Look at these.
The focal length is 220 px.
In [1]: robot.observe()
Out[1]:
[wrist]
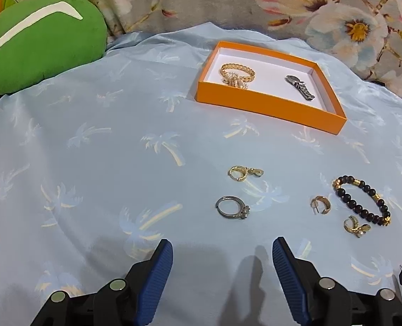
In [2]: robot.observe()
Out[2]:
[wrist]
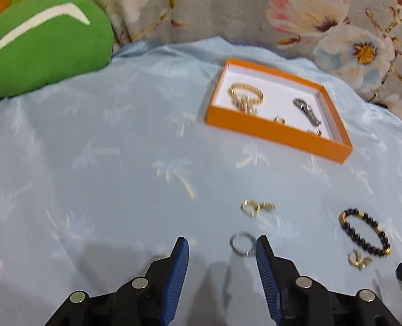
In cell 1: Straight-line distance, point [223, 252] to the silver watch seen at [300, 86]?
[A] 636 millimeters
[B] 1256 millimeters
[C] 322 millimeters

C

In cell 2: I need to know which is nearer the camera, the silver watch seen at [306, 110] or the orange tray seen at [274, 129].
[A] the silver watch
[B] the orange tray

B

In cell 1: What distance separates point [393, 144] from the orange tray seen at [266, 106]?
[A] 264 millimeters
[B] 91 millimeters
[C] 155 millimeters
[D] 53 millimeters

A

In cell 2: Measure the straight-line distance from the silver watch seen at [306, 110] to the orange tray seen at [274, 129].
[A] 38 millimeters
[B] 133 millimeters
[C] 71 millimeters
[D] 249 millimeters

B

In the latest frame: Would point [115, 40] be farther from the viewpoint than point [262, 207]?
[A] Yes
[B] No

A

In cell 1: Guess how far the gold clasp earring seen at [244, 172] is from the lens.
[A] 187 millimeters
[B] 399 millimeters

A

